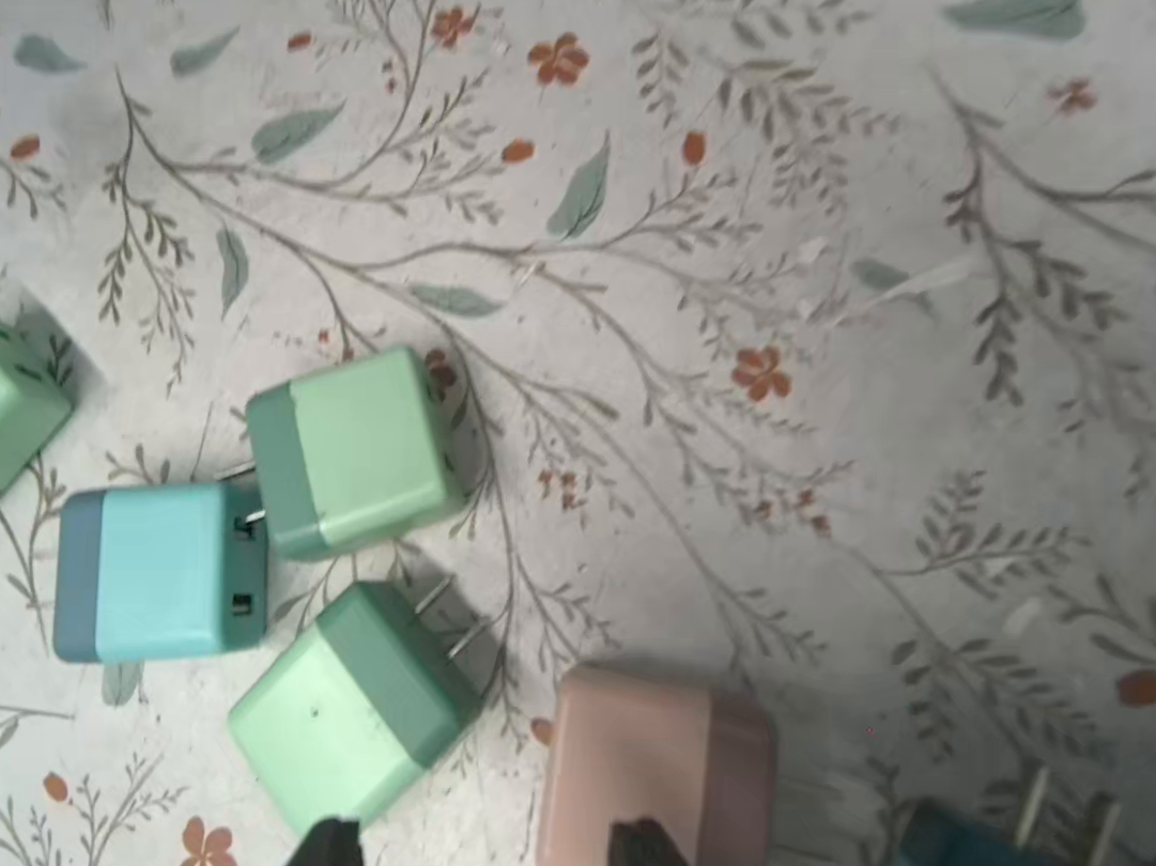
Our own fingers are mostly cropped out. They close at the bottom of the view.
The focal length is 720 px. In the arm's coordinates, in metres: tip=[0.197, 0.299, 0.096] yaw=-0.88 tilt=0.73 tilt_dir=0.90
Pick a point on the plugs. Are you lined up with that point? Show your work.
Plugs: pixel (353, 451)
Going straight down, the gripper lands at: (551, 776)
Error right in the image ~ -0.046 m
Error up in the image ~ 0.067 m
Image right, in the arm's axes = (cos(yaw), sin(yaw)) = (cos(-0.88), sin(-0.88)) = (0.637, -0.771)
Image up, in the arm's axes = (-sin(yaw), cos(yaw)) = (0.771, 0.637)
Move = error right * image right + error up * image up = -0.046 * (0.637, -0.771) + 0.067 * (0.771, 0.637) = (0.022, 0.078) m
New position = tip + move = (0.197, 0.299) + (0.022, 0.078) = (0.219, 0.377) m
Length of the move = sqrt(0.022**2 + 0.078**2) = 0.081 m
Lined up (within 0.02 m)? 0.081 >= 0.02, so no
